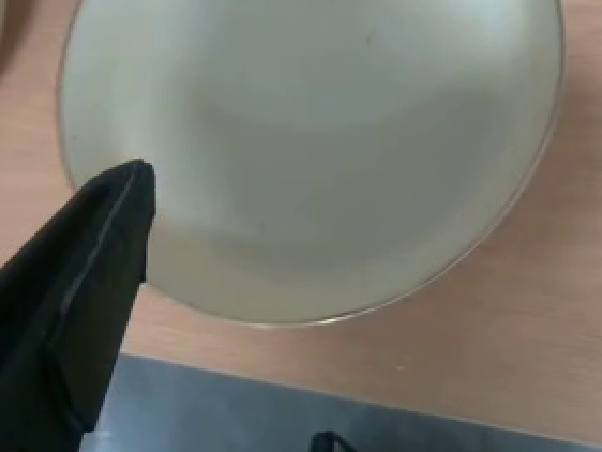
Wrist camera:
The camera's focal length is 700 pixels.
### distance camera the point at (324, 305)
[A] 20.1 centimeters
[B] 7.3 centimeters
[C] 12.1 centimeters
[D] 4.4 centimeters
[A] 20.1 centimeters

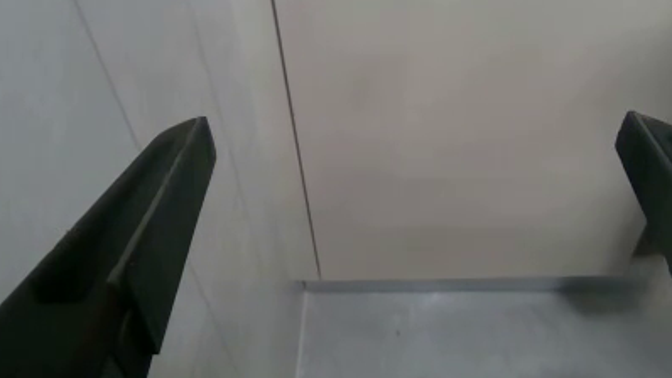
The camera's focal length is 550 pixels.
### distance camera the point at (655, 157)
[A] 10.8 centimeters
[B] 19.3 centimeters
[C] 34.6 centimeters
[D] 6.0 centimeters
[A] 10.8 centimeters

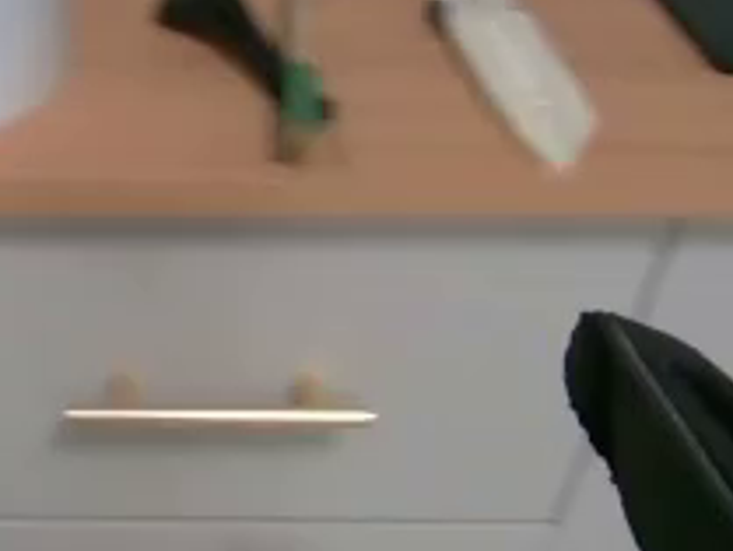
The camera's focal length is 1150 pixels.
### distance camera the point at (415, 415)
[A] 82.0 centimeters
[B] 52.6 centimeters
[B] 52.6 centimeters

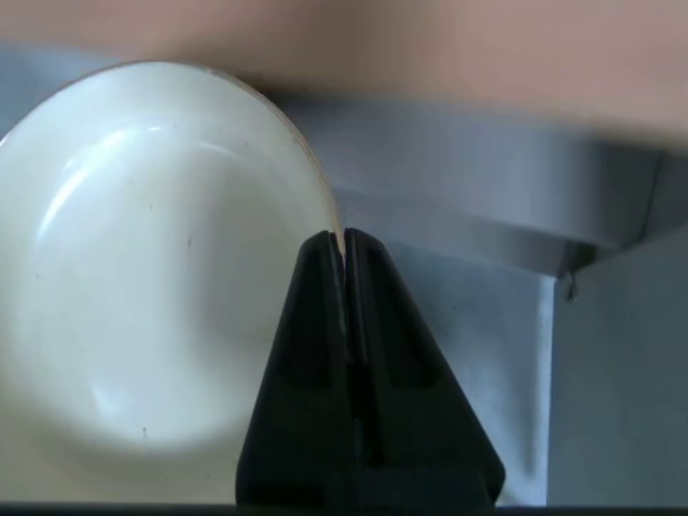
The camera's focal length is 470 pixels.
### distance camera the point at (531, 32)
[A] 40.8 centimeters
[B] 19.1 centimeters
[B] 19.1 centimeters

